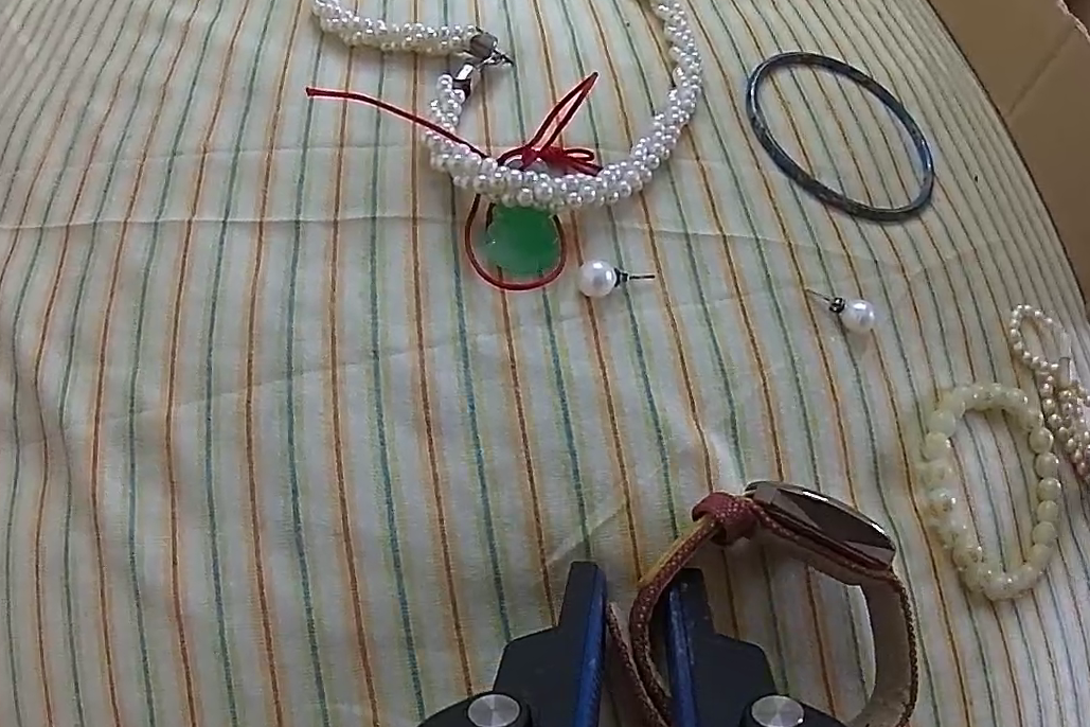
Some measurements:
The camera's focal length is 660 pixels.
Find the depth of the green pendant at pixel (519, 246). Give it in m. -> about 0.141 metres
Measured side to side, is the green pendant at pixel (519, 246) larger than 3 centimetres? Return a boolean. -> false
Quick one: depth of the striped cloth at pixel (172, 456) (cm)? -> about 10.6 centimetres
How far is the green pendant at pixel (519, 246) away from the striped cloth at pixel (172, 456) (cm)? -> about 8.8 centimetres
